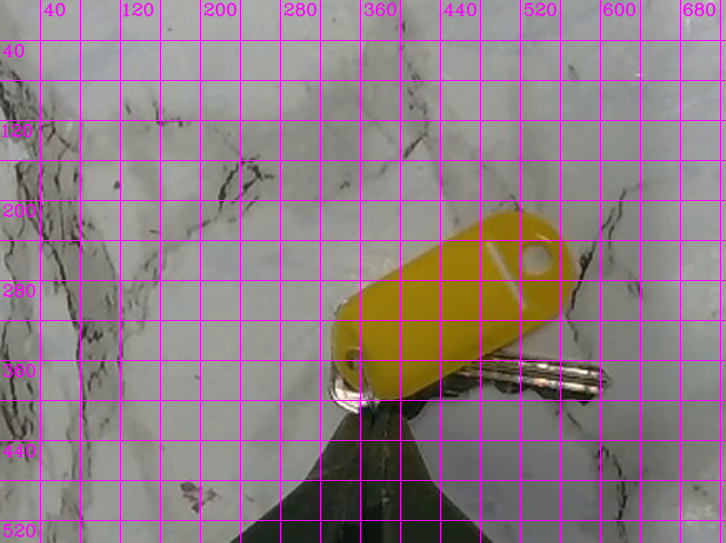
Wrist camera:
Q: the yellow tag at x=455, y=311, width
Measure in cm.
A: 2.1 cm.
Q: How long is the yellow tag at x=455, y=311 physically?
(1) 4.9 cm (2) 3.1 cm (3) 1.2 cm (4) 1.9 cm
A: 1
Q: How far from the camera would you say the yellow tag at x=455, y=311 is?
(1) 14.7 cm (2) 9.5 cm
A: 1
